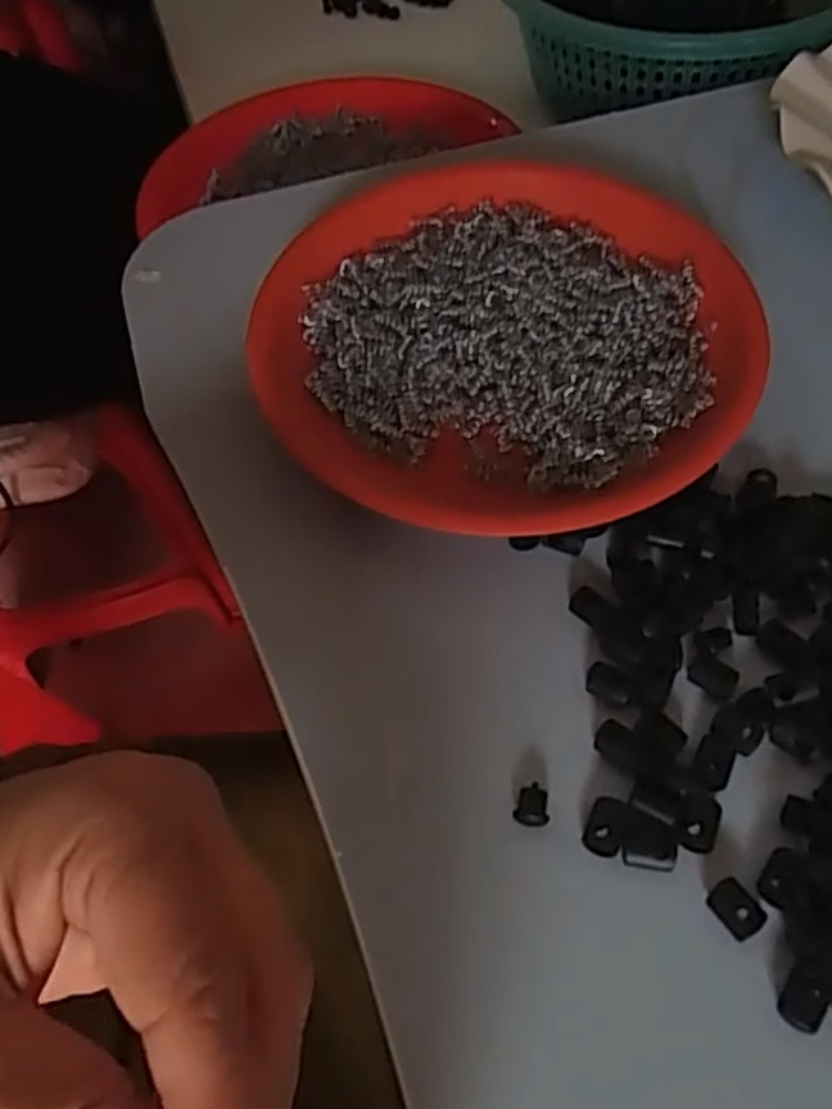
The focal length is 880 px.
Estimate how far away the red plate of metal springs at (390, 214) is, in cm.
34.7
